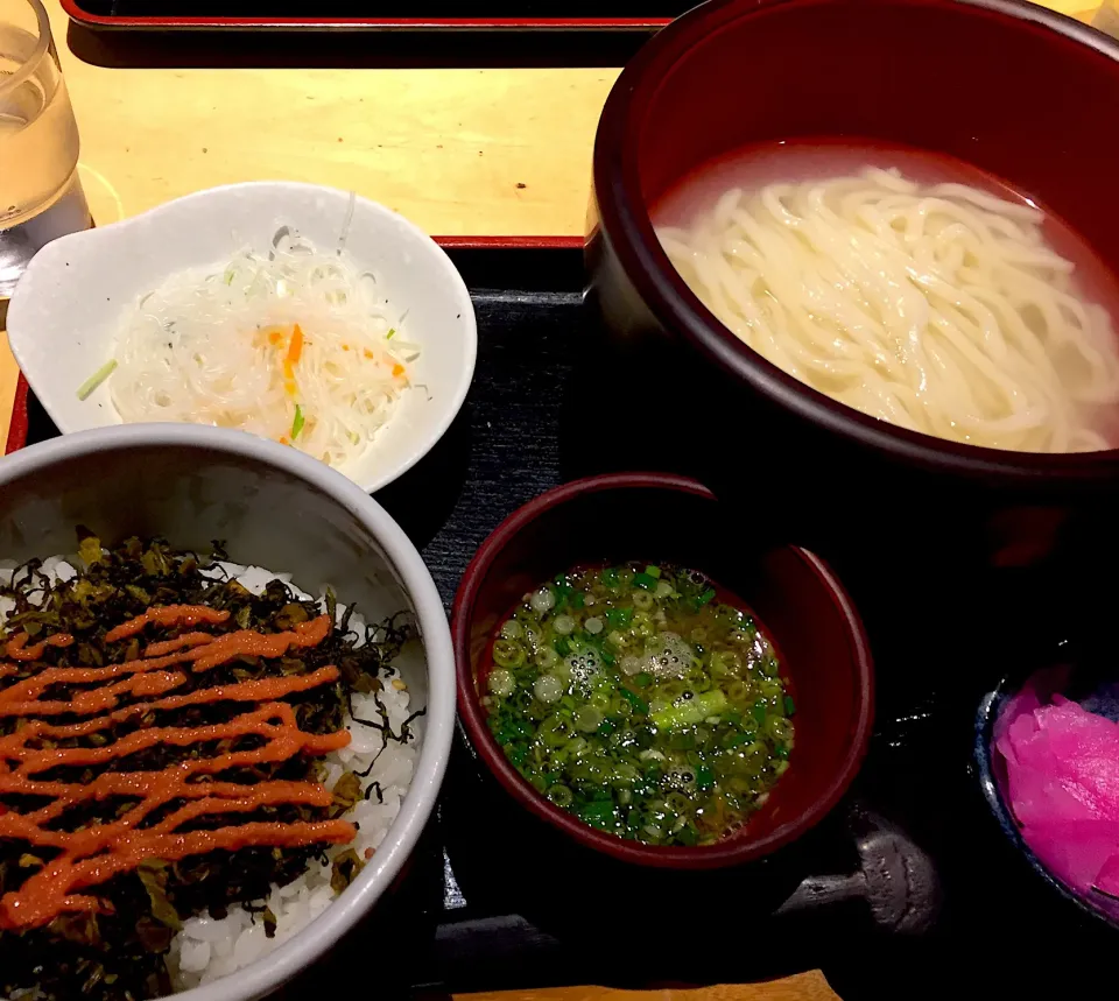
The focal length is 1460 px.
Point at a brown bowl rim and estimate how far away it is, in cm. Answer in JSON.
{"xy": [577, 825], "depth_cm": 33.0}
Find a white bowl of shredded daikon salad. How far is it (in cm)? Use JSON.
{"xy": [255, 325], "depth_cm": 43.9}
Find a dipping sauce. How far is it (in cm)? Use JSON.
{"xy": [640, 703], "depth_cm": 38.0}
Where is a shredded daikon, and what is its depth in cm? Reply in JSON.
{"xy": [267, 350], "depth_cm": 43.6}
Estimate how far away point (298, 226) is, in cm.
44.3
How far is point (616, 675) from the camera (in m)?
0.38
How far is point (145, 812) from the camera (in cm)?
31.2
